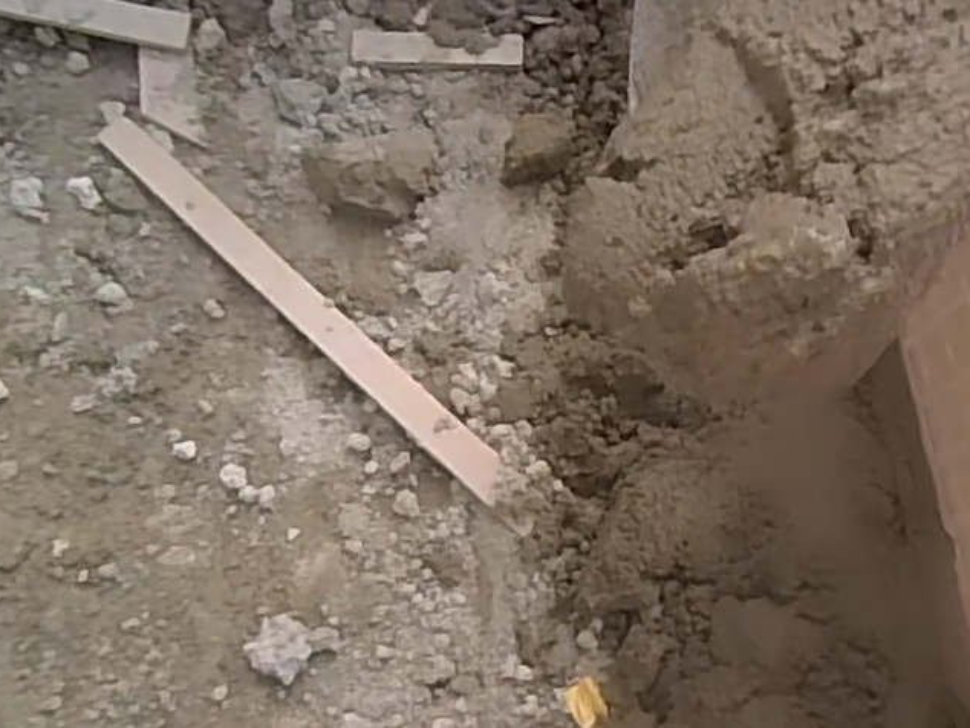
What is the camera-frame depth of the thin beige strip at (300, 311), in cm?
44.4
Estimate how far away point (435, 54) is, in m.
0.480
